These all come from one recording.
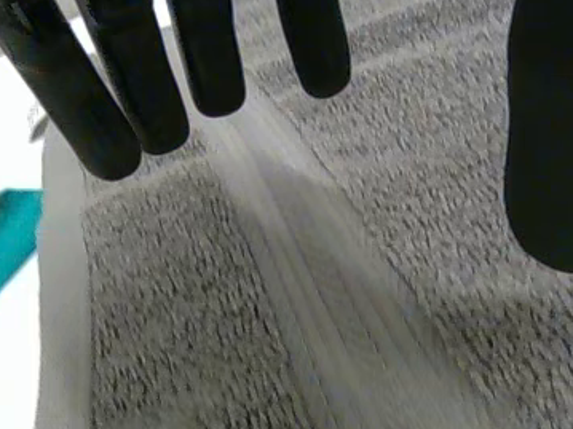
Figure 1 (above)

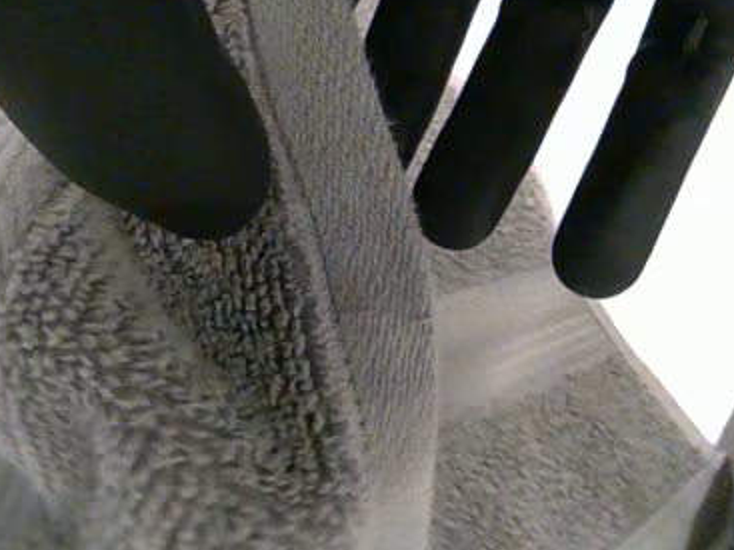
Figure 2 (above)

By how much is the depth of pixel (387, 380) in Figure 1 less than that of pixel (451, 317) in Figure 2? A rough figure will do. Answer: 10 cm
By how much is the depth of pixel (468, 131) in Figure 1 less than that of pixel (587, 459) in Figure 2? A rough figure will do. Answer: 3 cm
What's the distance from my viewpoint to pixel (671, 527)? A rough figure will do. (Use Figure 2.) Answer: around 23 cm
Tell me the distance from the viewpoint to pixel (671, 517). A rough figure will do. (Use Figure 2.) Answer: around 24 cm
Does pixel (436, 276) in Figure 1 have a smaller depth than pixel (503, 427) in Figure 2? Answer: yes
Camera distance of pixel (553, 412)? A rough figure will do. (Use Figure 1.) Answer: around 12 cm
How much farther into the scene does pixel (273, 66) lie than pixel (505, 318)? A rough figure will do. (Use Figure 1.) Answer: around 15 cm
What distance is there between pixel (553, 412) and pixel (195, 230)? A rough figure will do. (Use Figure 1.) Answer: around 12 cm
